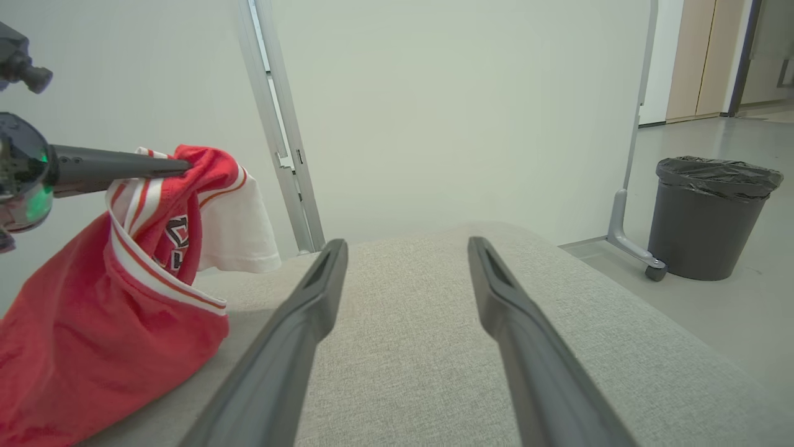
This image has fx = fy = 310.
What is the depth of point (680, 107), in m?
3.075
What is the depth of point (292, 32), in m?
0.661
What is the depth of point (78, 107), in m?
0.614
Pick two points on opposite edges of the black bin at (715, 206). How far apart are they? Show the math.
True span: about 35.3 cm
Endpoints: (708, 280), (721, 160)
Span in pixels = sqrt((721 - 708)^2 + (280 - 160)^2) = 121 px
